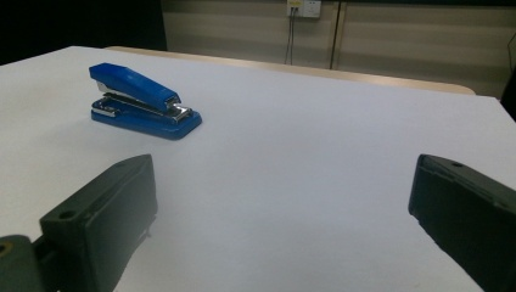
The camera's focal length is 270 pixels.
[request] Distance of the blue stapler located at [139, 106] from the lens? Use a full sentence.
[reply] Relative to the camera, the blue stapler located at [139, 106] sits at a depth of 0.289 m.
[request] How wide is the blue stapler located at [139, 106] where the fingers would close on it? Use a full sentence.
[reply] The breadth of the blue stapler located at [139, 106] is about 0.057 m.
